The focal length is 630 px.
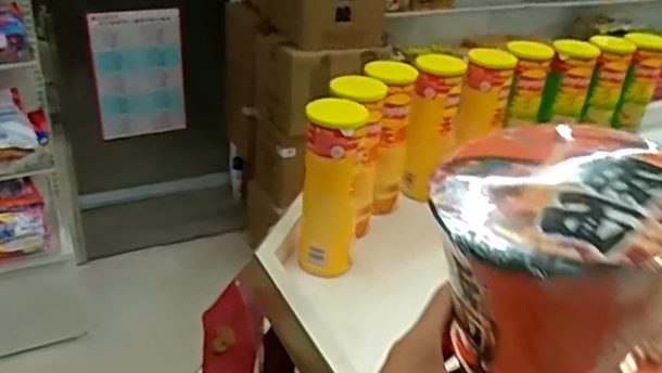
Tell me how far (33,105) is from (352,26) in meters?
1.187

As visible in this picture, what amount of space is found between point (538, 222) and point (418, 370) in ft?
0.410

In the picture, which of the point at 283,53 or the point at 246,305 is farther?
the point at 283,53

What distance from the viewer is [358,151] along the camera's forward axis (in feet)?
2.320

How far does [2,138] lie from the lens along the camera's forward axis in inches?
79.41

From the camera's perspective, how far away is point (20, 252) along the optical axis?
211.7cm

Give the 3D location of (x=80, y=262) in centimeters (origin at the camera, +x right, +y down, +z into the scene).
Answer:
(-107.0, 32.7, 269.6)

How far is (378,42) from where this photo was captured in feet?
7.587

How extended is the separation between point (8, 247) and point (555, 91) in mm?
1811

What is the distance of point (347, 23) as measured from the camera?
223.5 cm

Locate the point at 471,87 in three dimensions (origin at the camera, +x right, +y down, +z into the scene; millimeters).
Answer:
(201, -142, 901)

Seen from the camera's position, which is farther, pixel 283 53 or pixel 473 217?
pixel 283 53

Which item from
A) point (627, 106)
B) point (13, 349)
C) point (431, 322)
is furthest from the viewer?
point (13, 349)

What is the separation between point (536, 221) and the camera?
32.4 centimetres

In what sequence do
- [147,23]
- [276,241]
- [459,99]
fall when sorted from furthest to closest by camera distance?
[147,23] → [459,99] → [276,241]

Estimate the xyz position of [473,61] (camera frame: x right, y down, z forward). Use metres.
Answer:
(0.199, -0.175, 0.879)

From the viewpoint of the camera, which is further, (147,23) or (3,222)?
(147,23)

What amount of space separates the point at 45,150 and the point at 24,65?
0.928 feet

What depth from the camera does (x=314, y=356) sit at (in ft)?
2.624

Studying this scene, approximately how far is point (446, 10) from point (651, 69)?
167.9cm

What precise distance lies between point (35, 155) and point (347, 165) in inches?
65.19

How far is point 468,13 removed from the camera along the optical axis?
8.847 feet

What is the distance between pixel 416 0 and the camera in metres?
2.633
